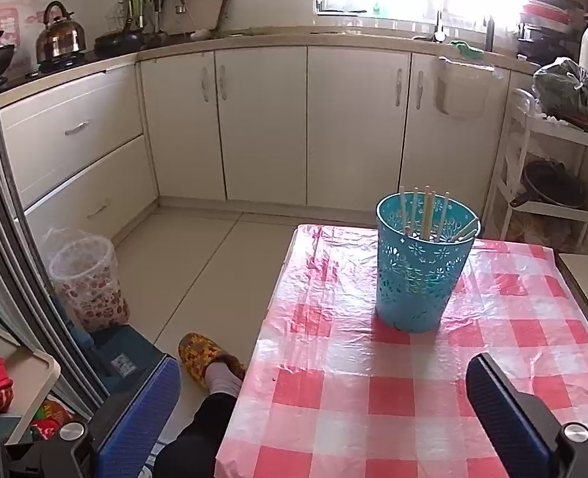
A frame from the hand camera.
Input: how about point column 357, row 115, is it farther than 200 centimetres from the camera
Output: no
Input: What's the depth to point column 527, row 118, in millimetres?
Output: Close to 852 millimetres.
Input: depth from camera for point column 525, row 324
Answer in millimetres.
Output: I'd estimate 444 millimetres.
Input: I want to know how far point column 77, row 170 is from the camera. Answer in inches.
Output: It's 43.2 inches away.
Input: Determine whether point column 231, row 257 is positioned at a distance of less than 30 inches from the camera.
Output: no
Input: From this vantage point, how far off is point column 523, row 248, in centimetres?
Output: About 60.0 centimetres.
